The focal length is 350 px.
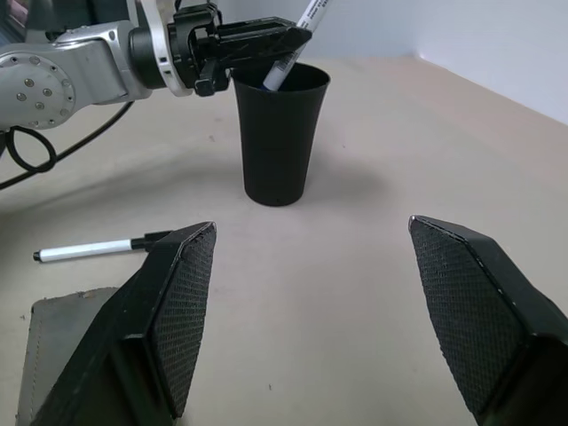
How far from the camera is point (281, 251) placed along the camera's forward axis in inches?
10.40

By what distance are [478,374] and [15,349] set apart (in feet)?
0.786

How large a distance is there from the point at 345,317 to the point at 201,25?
22.0 cm

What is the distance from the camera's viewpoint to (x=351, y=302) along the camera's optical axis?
0.229m

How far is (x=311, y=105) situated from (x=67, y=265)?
20.9 cm

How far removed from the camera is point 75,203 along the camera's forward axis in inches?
11.82

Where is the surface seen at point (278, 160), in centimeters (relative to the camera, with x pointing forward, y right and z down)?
(28.2, -0.1, -4.2)

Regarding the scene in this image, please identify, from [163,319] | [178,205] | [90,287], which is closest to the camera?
[163,319]

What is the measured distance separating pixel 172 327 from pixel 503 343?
61mm

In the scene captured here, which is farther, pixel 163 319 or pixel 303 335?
pixel 303 335

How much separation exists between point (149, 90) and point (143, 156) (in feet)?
0.326

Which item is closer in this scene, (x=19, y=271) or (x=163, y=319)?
(x=163, y=319)

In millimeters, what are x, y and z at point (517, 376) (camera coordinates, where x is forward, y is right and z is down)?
(61, 42, 29)

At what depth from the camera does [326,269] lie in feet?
0.825

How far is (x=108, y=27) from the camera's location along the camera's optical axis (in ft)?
0.818

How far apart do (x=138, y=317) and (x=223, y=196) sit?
254mm

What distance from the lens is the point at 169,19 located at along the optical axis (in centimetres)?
25.1

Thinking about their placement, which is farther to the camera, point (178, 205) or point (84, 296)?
point (178, 205)

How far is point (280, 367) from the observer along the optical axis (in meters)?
0.194

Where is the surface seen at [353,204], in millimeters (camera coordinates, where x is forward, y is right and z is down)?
(312, 66, -7)

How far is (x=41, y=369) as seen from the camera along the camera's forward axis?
6.06 inches

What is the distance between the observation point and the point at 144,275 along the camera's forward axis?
0.227 feet

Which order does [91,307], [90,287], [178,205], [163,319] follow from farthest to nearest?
[178,205], [90,287], [91,307], [163,319]
